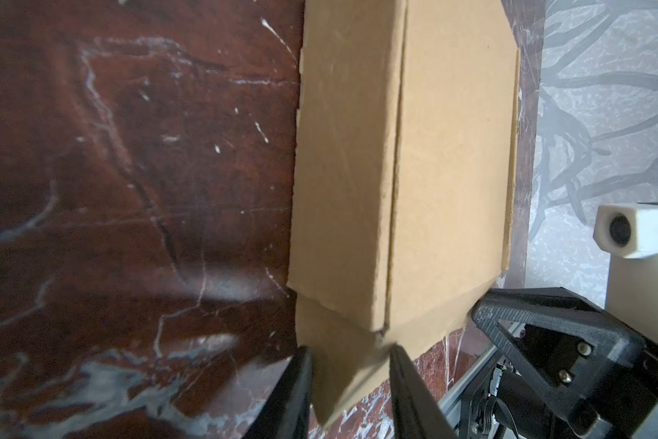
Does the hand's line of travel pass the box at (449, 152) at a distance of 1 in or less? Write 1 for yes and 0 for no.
0
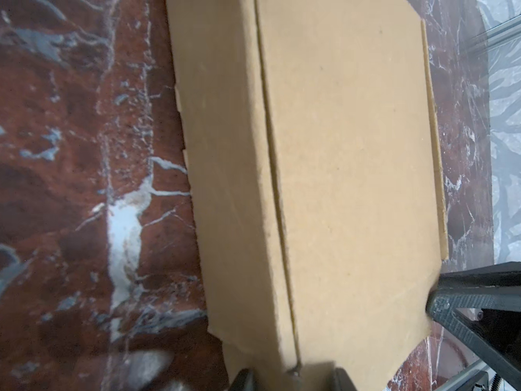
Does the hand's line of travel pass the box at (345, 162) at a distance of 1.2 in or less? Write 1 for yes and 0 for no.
0
